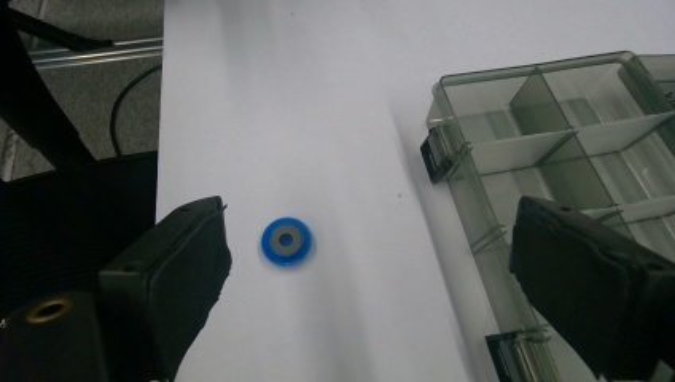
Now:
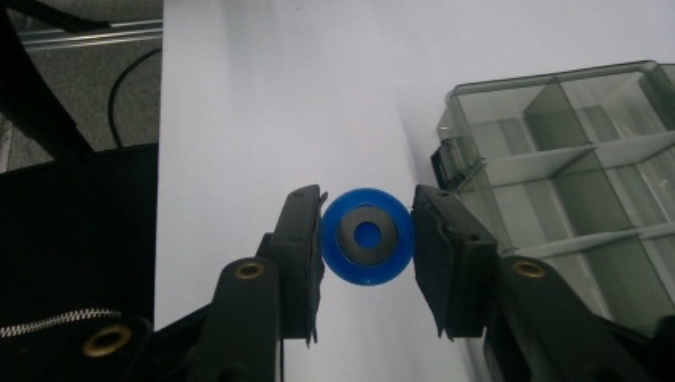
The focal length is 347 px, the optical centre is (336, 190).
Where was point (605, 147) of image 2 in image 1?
[587, 131]
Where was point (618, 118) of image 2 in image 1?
[601, 109]
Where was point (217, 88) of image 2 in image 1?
[214, 87]
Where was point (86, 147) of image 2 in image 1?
[88, 156]
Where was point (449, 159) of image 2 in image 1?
[437, 147]
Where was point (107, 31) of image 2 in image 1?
[111, 49]
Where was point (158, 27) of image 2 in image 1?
[159, 45]
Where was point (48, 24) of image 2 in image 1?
[53, 44]
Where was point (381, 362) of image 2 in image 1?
[374, 344]
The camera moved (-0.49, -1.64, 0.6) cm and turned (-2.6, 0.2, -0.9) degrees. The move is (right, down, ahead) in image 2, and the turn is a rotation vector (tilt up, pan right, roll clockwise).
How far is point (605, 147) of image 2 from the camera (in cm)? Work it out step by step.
Same point in image 1: (587, 131)
Lens distortion: small
With the camera's turn undone = (587, 131) rotated by (2.6, -0.2, 0.9) degrees = (588, 119)
Parallax in y = 119 - 147 = -28 px
Pixels from centre = 119 - 190 = -71 px
Depth = (focal length * move down - pixels from centre * move ahead) / parallax = (347 * (-1.64) - (-71) * 0.6) / (-28) = (-569.08 - (-42.6)) / (-28) = -526.48 / (-28) = 18.8 cm
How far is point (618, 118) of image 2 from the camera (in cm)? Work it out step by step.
Same point in image 1: (601, 109)
Lens distortion: small
With the camera's turn undone = (601, 109) rotated by (2.6, -0.2, 0.9) degrees = (603, 97)
Parallax in y = 97 - 118 = -21 px
Pixels from centre = 97 - 190 = -93 px
Depth = (focal length * move down - pixels from centre * move ahead) / parallax = (347 * (-1.64) - (-93) * 0.6) / (-21) = (-569.08 - (-55.8)) / (-21) = -513.28 / (-21) = 24.4 cm
